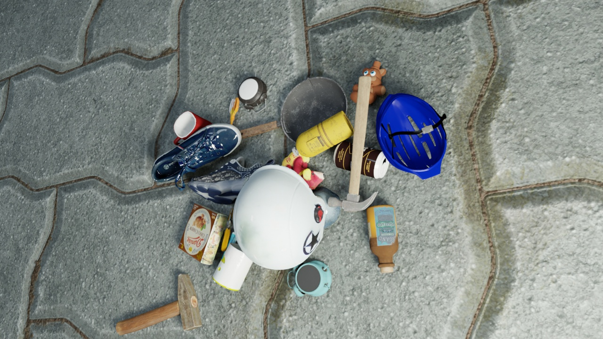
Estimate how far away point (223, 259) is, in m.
1.236
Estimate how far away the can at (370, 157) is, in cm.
110.0
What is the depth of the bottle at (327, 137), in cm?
112.6
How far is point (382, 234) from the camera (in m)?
0.997
